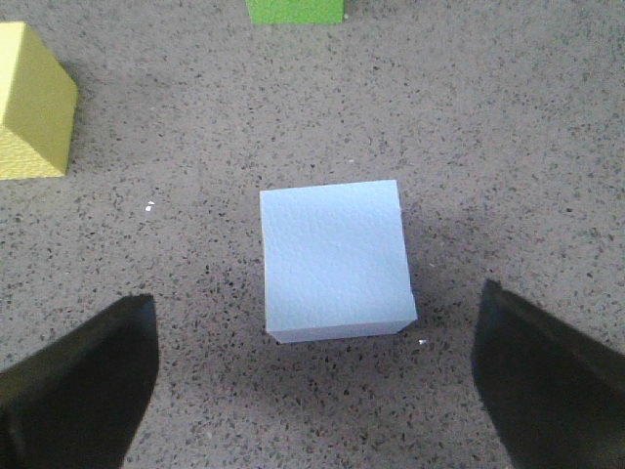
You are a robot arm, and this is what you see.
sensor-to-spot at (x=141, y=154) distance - 11 inches.
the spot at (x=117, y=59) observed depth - 12 inches.
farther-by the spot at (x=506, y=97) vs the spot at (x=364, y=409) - 2 inches.
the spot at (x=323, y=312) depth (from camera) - 7 inches.
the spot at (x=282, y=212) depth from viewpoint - 8 inches.
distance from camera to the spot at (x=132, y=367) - 4 inches.
